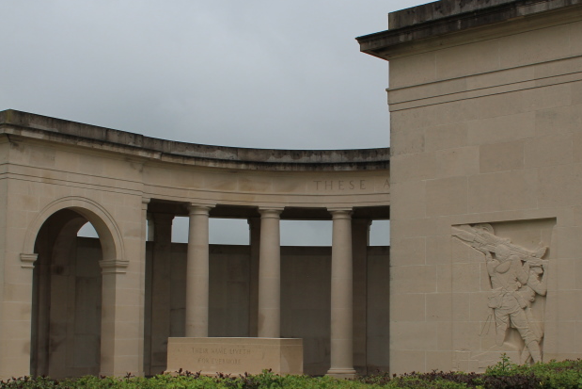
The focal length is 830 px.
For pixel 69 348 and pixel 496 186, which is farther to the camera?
pixel 69 348

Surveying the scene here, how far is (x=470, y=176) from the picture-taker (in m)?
18.1

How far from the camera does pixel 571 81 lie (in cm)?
1710

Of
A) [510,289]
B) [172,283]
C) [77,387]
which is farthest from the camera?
[172,283]

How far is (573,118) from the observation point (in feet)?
55.5

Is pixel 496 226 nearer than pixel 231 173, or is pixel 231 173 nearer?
pixel 496 226

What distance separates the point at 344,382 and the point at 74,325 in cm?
2878

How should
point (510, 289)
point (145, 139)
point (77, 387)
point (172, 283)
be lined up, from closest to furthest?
point (77, 387) → point (510, 289) → point (145, 139) → point (172, 283)

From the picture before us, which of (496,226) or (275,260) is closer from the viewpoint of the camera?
(496,226)

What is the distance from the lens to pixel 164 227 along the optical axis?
38.7m

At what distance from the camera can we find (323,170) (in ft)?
114

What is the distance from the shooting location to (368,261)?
128ft

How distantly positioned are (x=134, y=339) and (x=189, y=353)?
4142mm

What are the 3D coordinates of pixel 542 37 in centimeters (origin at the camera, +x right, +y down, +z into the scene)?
(532, -333, 1761)

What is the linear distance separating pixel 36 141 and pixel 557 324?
63.3ft

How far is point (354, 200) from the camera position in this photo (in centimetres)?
3450

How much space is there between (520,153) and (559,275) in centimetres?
269

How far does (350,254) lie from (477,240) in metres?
16.8

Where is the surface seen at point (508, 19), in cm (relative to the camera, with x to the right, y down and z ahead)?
(462, -372, 1773)

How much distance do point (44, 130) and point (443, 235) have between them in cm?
1609

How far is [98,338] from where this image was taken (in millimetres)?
36691

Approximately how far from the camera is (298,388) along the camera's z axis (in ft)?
28.9

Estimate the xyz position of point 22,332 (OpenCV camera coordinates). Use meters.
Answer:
(-9.05, 4.63, 28.43)
